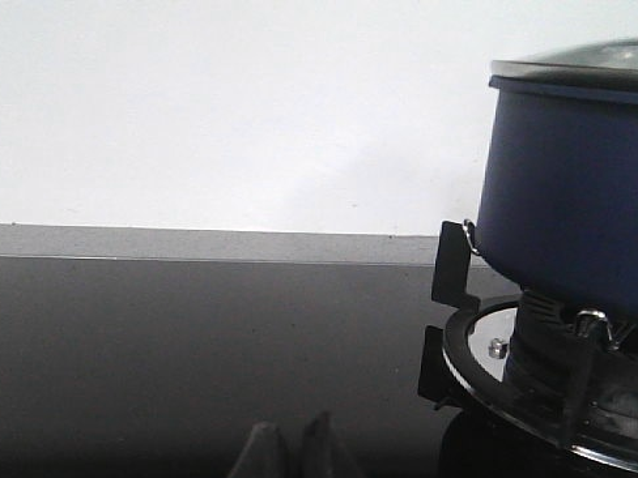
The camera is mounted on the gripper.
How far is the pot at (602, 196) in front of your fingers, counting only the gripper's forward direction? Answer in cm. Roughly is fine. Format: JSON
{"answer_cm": 14}
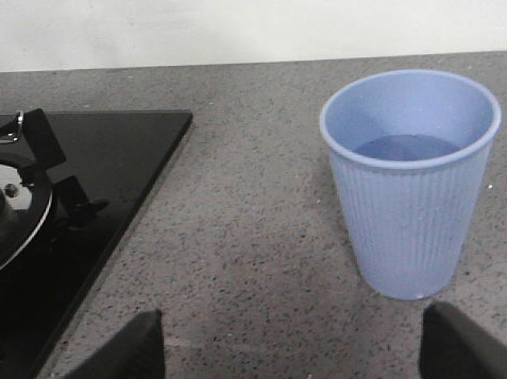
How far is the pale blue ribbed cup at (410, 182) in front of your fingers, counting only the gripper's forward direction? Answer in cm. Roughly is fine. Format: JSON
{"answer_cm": 11}
